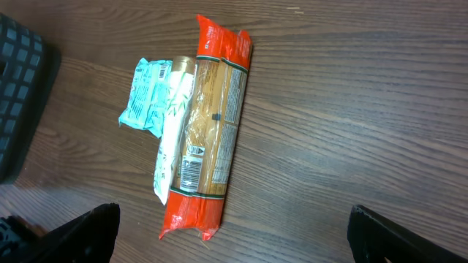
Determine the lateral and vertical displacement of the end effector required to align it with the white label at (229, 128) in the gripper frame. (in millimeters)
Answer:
left: 4 mm; down: 64 mm
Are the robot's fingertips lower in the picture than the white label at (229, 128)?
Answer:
yes
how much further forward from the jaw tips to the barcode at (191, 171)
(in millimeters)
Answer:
~184 mm
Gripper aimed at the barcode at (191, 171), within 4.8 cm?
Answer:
no
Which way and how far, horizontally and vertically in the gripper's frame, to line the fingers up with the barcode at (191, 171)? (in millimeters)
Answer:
left: 53 mm; down: 103 mm
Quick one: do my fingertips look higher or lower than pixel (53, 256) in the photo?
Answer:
higher
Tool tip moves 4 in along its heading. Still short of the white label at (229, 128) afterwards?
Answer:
yes
